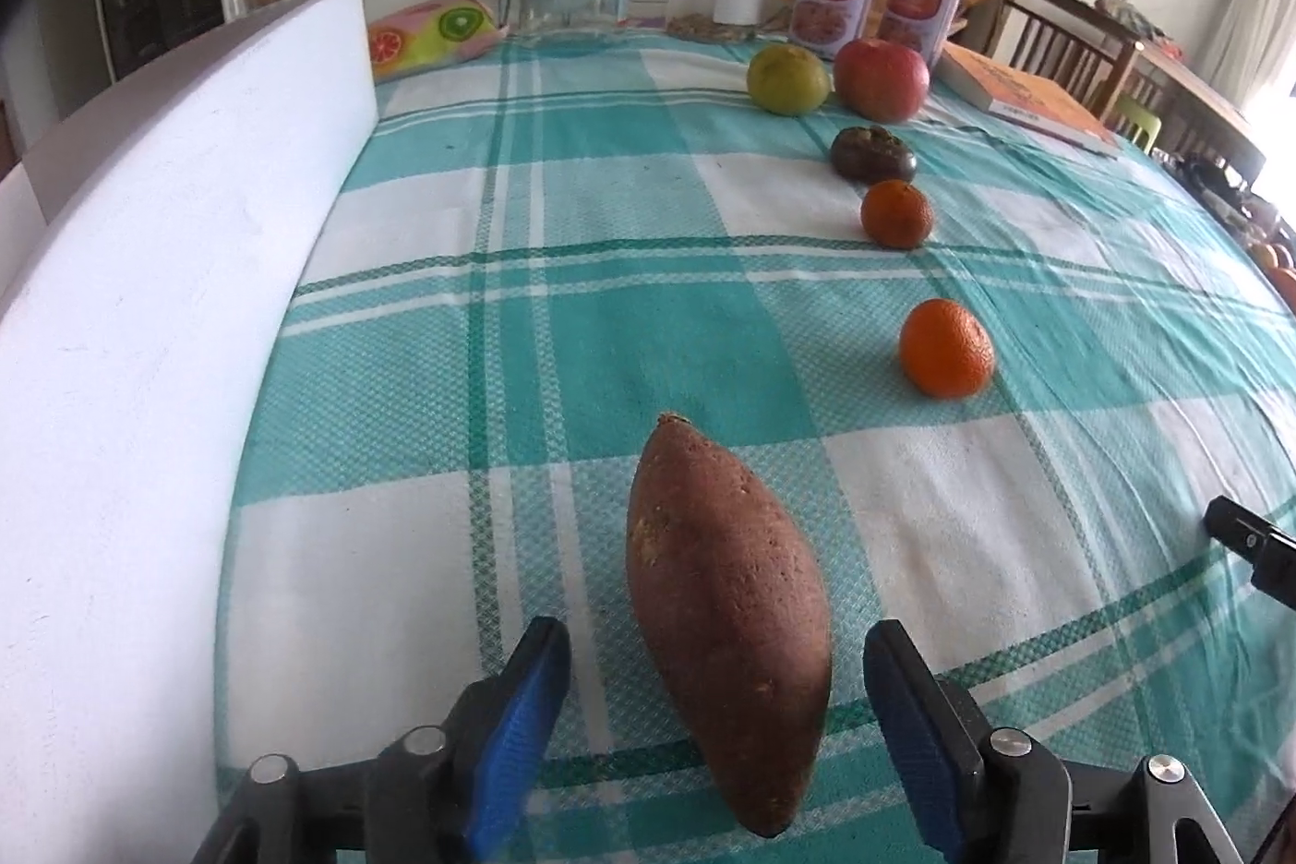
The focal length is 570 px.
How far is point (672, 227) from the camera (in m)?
0.21
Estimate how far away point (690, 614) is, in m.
0.10
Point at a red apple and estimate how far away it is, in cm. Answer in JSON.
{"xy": [882, 79], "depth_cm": 28.5}
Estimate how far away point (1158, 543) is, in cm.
16.6
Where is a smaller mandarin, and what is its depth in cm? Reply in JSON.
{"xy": [948, 354], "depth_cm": 16.7}
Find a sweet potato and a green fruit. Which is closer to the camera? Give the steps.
Sweet potato: at (727, 593), depth ≈ 10.1 cm
Green fruit: at (784, 76), depth ≈ 26.7 cm
Comparison: 10.1 < 26.7
Closer to the camera: sweet potato
